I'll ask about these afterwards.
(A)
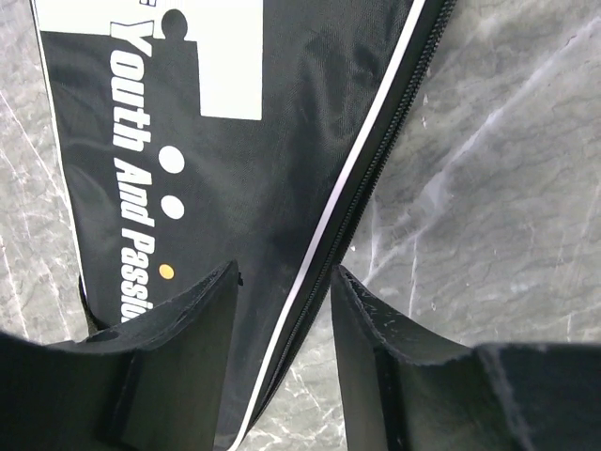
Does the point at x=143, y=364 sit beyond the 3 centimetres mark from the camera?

yep

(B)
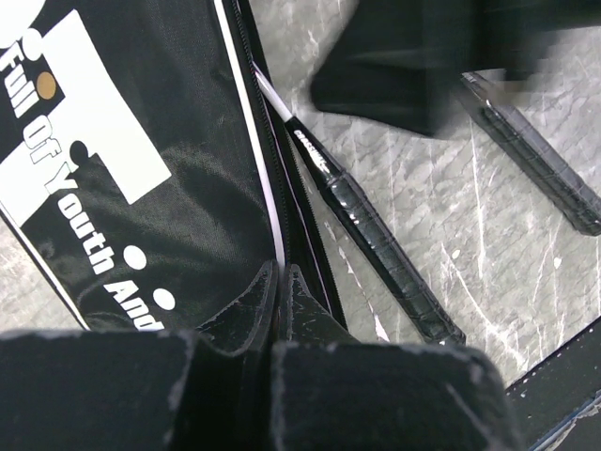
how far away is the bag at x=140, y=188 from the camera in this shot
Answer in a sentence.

The camera is separated from the bag at x=140, y=188 by 17.0 centimetres.

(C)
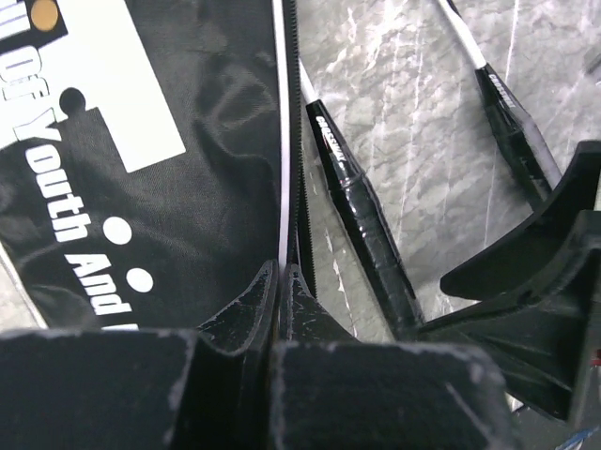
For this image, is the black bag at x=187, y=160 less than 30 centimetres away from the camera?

yep

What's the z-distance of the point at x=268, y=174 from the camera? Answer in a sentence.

The estimated depth of the point at x=268, y=174 from the camera is 17.8 centimetres.

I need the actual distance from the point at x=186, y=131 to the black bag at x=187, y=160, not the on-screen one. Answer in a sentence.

The Euclidean distance from the point at x=186, y=131 to the black bag at x=187, y=160 measures 1.4 centimetres.

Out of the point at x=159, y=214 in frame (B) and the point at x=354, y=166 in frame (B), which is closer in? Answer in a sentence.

Weighing the point at x=159, y=214 in frame (B) against the point at x=354, y=166 in frame (B) for camera distance, the nearer is the point at x=159, y=214 in frame (B).

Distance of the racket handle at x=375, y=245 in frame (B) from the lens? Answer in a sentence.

The range from the camera to the racket handle at x=375, y=245 in frame (B) is 25.4 centimetres.

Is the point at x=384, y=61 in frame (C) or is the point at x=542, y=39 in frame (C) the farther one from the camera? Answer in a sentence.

Of the point at x=384, y=61 in frame (C) and the point at x=542, y=39 in frame (C), the one with the larger depth is the point at x=542, y=39 in frame (C).

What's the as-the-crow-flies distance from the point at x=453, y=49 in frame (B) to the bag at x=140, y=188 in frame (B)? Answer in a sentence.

As the crow flies, the point at x=453, y=49 in frame (B) to the bag at x=140, y=188 in frame (B) is 14.1 centimetres.

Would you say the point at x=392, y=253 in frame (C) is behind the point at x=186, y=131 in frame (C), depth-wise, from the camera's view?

yep

